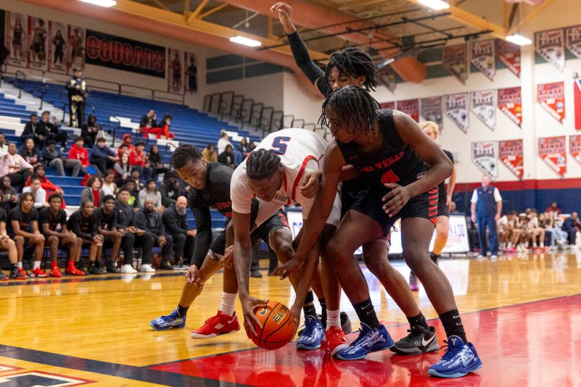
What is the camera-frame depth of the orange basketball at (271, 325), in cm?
344.3
